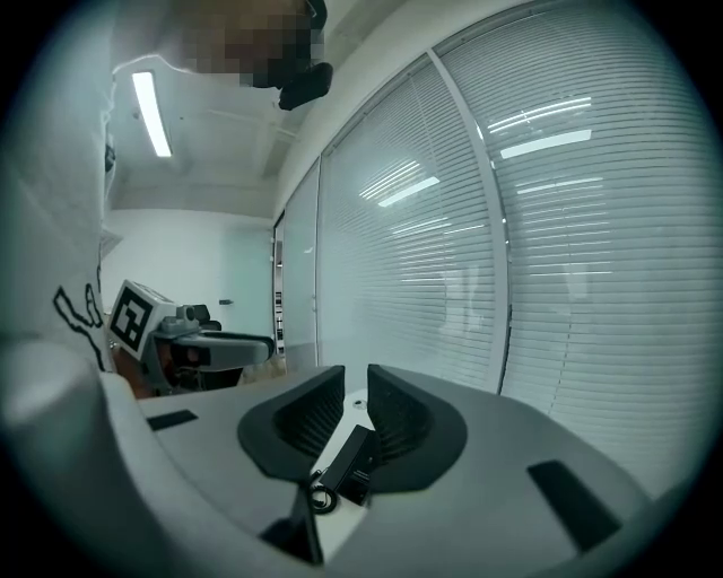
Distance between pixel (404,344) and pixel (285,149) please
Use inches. 132.1
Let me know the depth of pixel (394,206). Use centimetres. 65.6
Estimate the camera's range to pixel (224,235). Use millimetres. 2276
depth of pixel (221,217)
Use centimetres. 225.0
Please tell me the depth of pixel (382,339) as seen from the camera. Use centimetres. 72.2
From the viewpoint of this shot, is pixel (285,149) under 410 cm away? yes
